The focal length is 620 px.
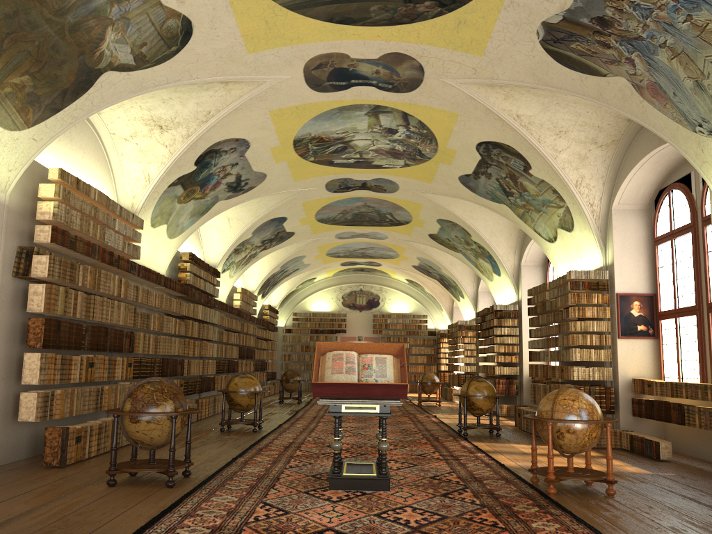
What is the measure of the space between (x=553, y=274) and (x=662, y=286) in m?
7.36

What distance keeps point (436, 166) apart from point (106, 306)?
31.4 feet

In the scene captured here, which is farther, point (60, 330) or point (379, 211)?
point (379, 211)

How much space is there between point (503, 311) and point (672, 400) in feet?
36.4

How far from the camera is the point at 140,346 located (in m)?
13.9

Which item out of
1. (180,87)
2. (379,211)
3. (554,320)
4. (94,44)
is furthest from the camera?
(379,211)

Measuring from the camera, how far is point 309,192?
67.2ft

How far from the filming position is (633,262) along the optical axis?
13728 millimetres

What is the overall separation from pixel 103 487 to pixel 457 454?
20.6 feet

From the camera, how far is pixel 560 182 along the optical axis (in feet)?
46.1

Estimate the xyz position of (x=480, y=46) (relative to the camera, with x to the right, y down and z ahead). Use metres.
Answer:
(2.18, -4.08, 10.79)

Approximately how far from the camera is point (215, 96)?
1254cm

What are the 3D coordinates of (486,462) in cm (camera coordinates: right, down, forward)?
(226, 317, 1070)

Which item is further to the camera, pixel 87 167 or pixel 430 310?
pixel 430 310

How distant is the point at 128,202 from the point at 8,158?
4834mm

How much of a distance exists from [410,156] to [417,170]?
1.09 meters

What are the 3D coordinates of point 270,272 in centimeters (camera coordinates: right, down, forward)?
(-410, -34, 2943)

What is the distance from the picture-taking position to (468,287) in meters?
29.6

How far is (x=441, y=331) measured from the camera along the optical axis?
37.0m

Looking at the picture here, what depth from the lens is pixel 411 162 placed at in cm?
1748

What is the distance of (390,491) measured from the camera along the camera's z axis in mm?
8054

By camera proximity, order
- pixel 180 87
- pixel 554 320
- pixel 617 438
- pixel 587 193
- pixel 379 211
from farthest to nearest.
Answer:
pixel 379 211, pixel 554 320, pixel 587 193, pixel 617 438, pixel 180 87

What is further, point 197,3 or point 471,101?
point 471,101
